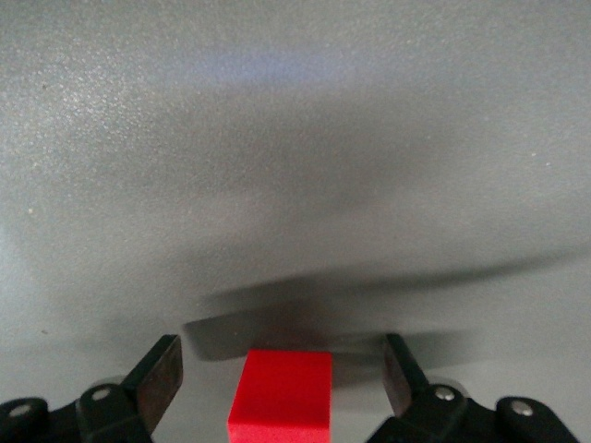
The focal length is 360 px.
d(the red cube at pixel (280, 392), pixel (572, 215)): 12 centimeters
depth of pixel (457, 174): 11 centimeters
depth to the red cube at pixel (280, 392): 13 centimeters
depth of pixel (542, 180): 11 centimeters
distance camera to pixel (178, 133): 12 centimeters
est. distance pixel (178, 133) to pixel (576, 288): 15 centimeters
